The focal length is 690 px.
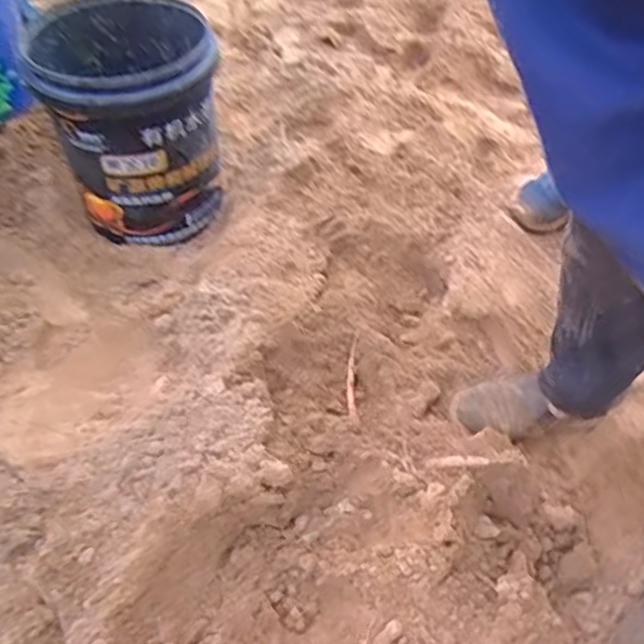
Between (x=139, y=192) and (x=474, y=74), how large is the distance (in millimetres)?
944

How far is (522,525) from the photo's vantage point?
825 mm

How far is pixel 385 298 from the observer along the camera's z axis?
1.125 m

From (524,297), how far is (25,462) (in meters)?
0.774

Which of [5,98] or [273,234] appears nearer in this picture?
[273,234]

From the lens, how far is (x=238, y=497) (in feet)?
2.481

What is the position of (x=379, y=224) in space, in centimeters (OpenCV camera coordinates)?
(9.8, -16.5, 114.4)

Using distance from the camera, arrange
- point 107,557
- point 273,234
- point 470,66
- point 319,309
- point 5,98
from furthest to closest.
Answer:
1. point 470,66
2. point 5,98
3. point 273,234
4. point 319,309
5. point 107,557

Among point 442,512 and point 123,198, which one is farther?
point 123,198

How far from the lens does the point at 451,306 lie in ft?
3.506

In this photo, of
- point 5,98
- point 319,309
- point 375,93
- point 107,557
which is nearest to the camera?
point 107,557

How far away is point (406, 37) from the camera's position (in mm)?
1771

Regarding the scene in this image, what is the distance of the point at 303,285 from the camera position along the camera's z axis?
1.051 metres

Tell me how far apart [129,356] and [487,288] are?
570mm

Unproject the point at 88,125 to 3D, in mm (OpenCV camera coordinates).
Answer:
(-348, -295, 1034)

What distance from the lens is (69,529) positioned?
825 mm

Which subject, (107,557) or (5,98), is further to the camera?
(5,98)

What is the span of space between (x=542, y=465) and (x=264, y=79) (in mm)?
1165

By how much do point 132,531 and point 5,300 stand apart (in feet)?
1.619

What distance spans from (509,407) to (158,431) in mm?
460

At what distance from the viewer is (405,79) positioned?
5.346ft

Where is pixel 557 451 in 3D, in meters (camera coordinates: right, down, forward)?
(0.329, 0.179, 0.946)

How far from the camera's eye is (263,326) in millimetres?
951
